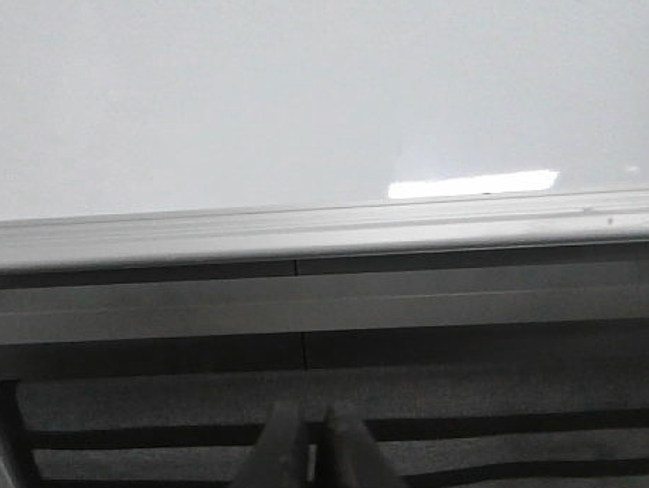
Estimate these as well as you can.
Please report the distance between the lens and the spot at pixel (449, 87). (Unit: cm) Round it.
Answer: It's about 27 centimeters away.
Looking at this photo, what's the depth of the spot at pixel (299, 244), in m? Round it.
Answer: The depth is 0.27 meters.
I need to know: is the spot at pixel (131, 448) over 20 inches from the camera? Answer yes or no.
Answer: No.
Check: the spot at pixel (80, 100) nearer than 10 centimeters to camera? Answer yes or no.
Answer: No.
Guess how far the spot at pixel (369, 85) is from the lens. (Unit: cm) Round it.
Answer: Somewhere near 27 centimeters.
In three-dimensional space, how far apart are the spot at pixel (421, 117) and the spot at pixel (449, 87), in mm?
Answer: Around 15 millimeters.
